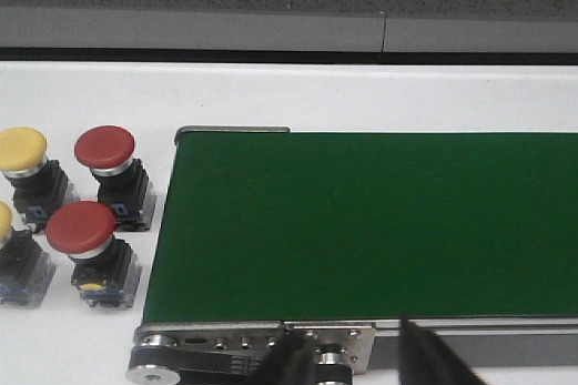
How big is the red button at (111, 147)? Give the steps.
Real span ≈ 3.9 cm
Opposite edges: (74, 147), (134, 147)
Span in pixels = 134 − 74 = 60 px
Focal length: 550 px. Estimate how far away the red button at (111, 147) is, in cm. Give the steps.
Depth = focal length × real span ÷ span in pixels = 550 × 3.9 ÷ 60 = 35.8 cm
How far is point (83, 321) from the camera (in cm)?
37.6
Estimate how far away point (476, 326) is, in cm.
31.6
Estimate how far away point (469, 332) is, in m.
0.319
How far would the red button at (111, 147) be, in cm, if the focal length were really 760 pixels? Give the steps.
Depth = focal length × real span ÷ span in pixels = 760 × 3.9 ÷ 60 = 49.4 cm
